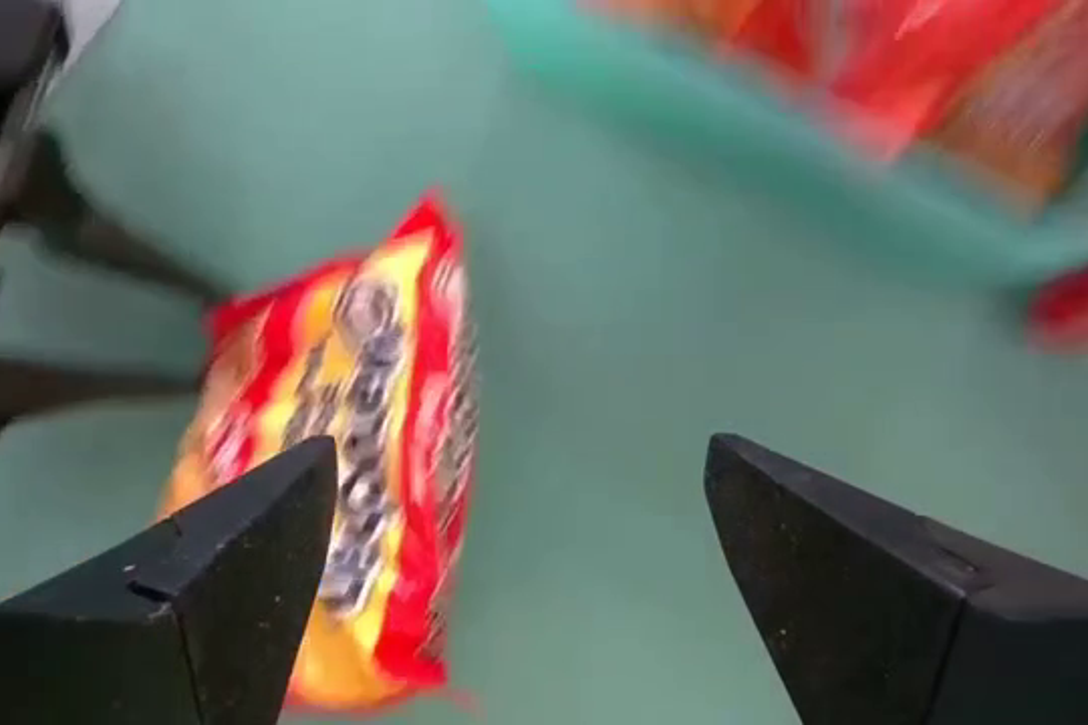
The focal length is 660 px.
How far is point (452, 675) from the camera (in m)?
0.213
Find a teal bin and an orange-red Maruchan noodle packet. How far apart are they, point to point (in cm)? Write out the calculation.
Teal bin: at (907, 210), depth ≈ 16.1 cm
Orange-red Maruchan noodle packet: at (343, 351), depth ≈ 17.1 cm
Gap across the image ≈ 14.5 cm
Depth gap = 17.1 − 16.1 = 1.0 cm
Distance = √(gap across the image² + depth gap²) = √(14.5² + 1.0²) = 14.5 cm
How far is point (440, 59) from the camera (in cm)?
24.2
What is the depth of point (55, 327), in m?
0.276
